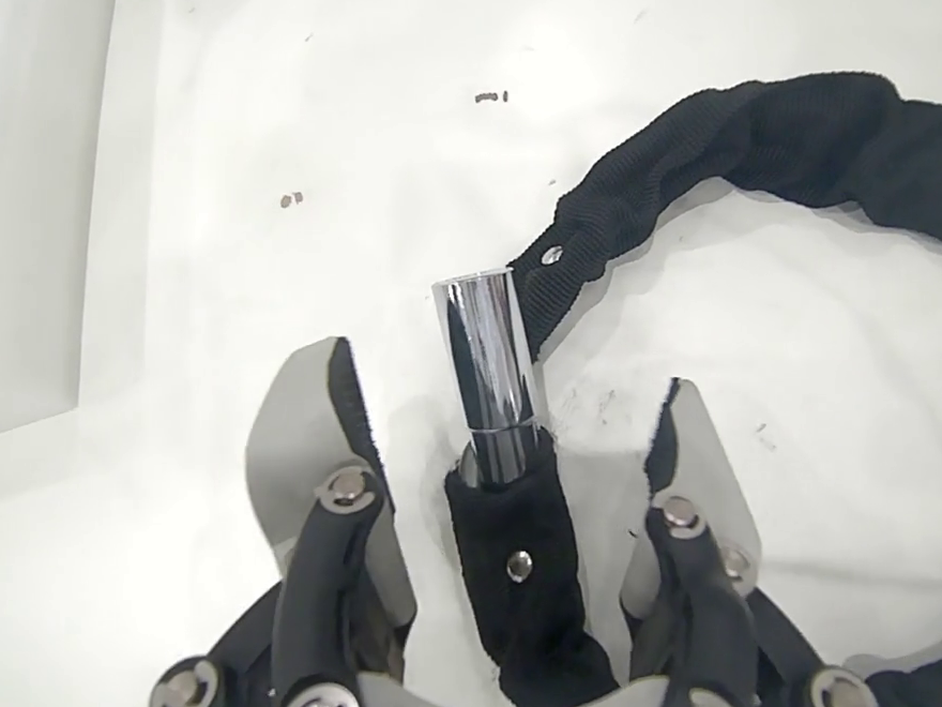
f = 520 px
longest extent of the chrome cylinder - 47mm
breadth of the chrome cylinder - 17mm
